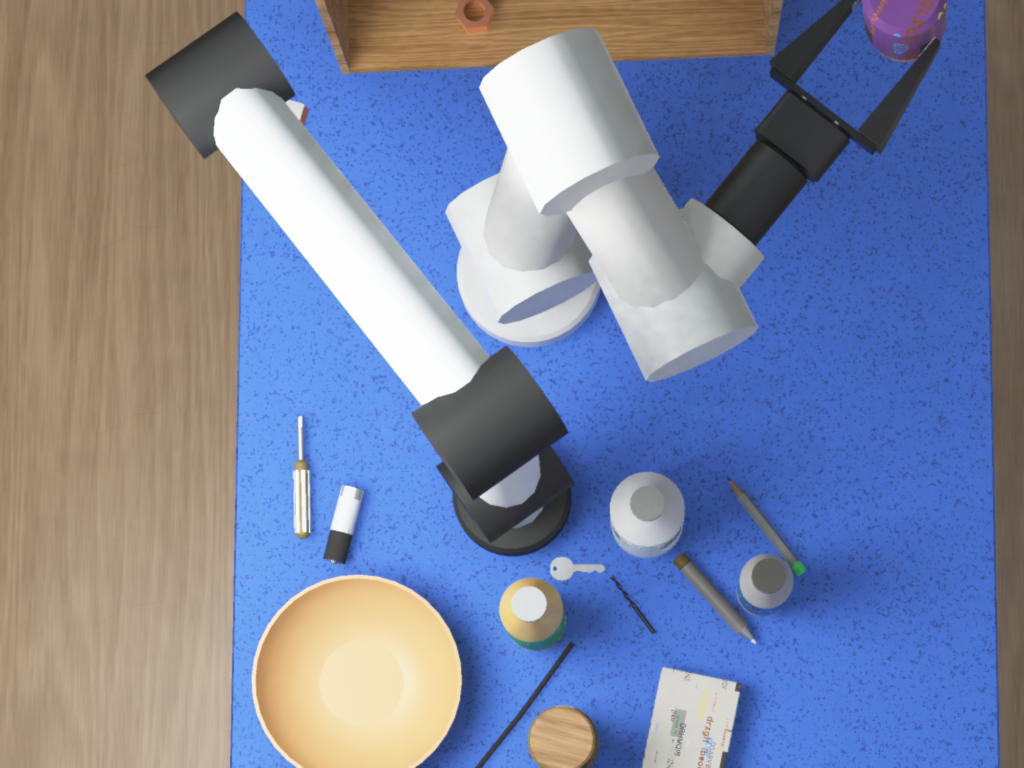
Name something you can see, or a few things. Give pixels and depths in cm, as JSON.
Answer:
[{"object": "nut", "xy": [474, 24], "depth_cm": 290.7}, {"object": "jar", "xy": [563, 738], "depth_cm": 270.5}]

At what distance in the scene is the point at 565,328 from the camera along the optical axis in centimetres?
284.9

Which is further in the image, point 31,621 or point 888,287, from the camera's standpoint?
point 31,621

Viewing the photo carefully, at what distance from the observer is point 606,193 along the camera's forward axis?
2397 millimetres

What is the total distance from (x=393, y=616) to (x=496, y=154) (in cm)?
44.4

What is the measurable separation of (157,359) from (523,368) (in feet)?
4.175

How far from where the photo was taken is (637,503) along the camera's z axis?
2705 millimetres

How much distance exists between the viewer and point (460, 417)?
232.5 cm

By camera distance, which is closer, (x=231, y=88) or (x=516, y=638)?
(x=231, y=88)

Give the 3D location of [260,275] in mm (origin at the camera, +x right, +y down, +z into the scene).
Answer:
(-235, -101, 2903)

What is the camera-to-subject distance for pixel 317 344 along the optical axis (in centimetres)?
289.0

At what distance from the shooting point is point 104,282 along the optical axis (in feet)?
11.648

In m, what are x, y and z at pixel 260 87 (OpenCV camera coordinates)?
(-0.198, -0.234, 2.448)

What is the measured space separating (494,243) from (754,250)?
0.252m

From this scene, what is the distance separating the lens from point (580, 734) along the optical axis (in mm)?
2705

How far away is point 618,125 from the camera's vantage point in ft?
7.699

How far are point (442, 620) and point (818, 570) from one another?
0.348 metres

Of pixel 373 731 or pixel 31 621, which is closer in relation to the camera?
pixel 373 731
